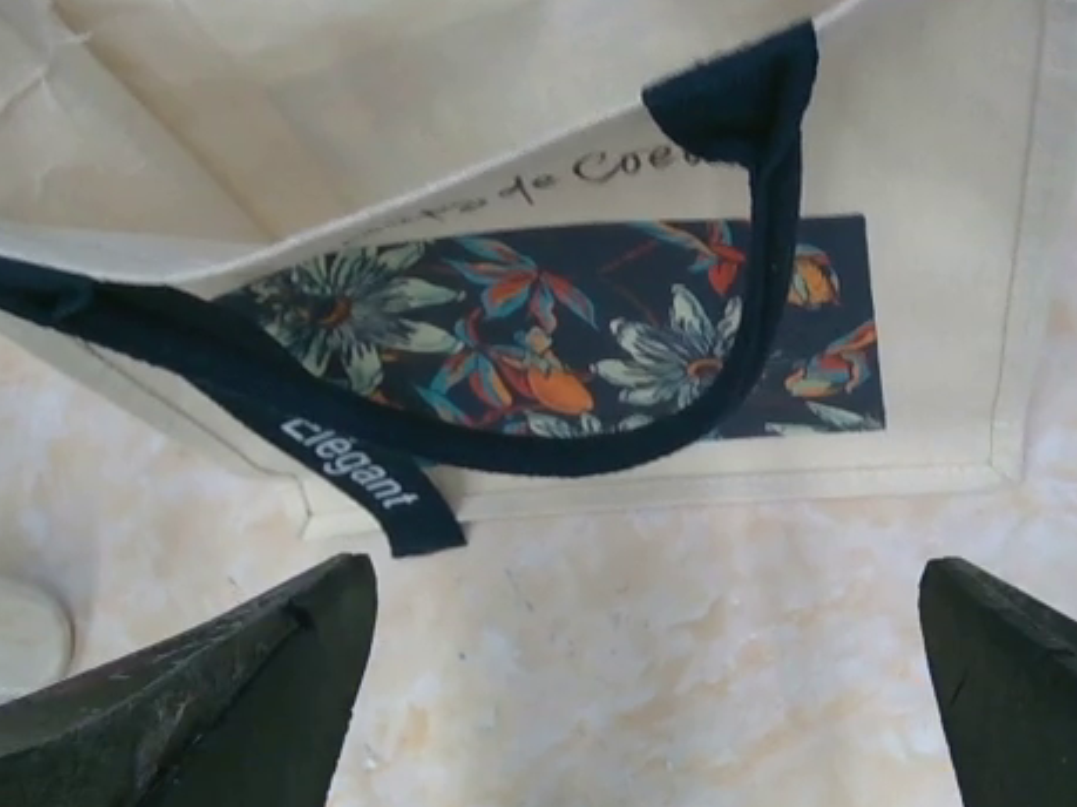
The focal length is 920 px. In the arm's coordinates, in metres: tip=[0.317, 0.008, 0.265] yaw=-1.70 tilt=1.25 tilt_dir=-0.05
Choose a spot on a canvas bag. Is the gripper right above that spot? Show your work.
Canvas bag: pixel (188, 76)
Spot straight below the gripper: (796, 702)
Error right in the image ≈ -0.204 m
Error up in the image ≈ 0.221 m
Image right, in the arm's axes = (cos(yaw), sin(yaw)) = (cos(-1.70), sin(-1.70)) = (-0.129, -0.992)
Image up, in the arm's axes = (-sin(yaw), cos(yaw)) = (0.992, -0.129)
Move = error right * image right + error up * image up = -0.204 * (-0.129, -0.992) + 0.221 * (0.992, -0.129) = (0.246, 0.174) m
Goal = tip + move = (0.317, 0.008) + (0.246, 0.174) = (0.563, 0.182) m
Distance to move = sqrt(0.246^2 + 0.174^2) = 0.301 m
Lined up (within 0.02 m)? 0.301 >= 0.02, so no
